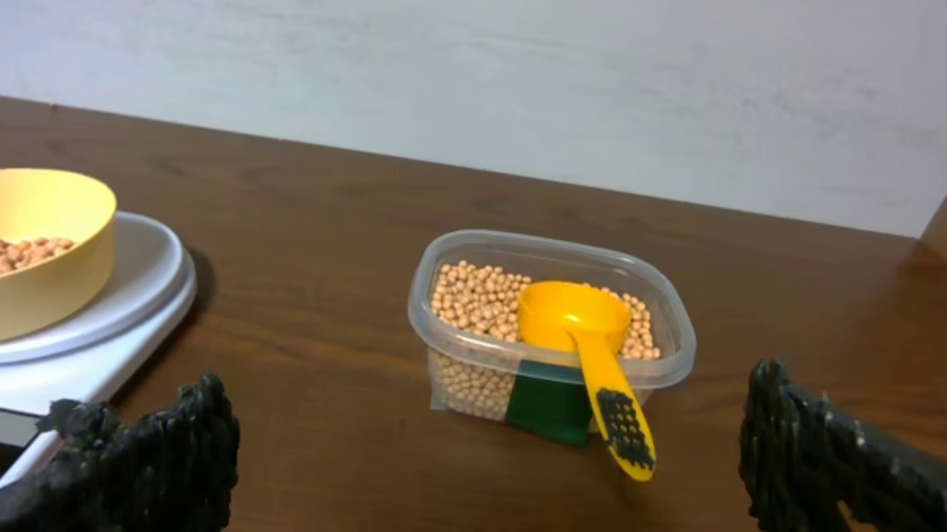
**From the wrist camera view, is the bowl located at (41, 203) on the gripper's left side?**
yes

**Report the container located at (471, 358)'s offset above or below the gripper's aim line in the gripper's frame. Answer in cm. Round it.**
9 cm down

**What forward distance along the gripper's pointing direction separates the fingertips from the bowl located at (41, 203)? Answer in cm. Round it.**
22 cm

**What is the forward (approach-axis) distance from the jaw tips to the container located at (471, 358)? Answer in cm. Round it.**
14 cm

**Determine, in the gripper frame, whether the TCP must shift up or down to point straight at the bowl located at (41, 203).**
down

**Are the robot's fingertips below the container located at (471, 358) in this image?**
yes

